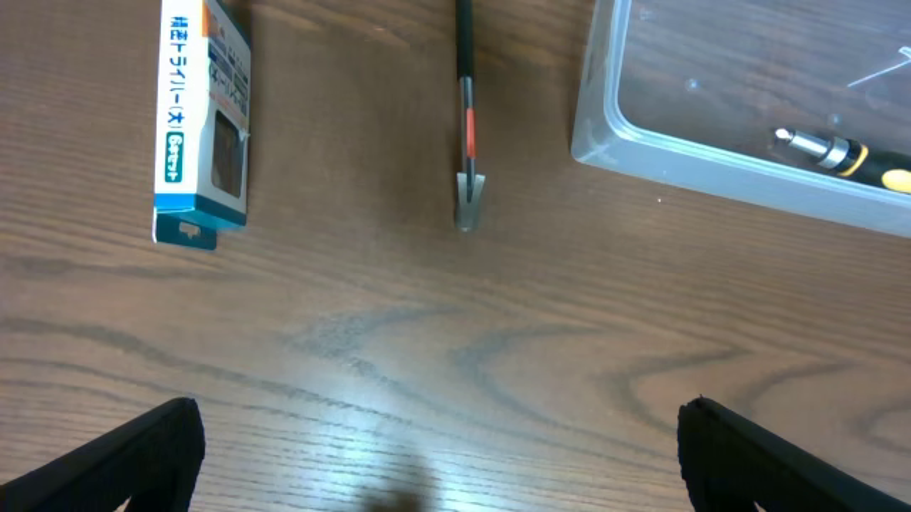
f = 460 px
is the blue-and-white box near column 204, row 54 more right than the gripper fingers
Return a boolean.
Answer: false
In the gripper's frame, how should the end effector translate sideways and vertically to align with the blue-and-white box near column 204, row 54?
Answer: left by 13.8 cm; up by 6.1 cm
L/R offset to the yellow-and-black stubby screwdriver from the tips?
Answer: right by 30.7 cm
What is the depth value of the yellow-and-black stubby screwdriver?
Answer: 34.2 cm
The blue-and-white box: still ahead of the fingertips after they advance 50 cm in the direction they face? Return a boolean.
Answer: false
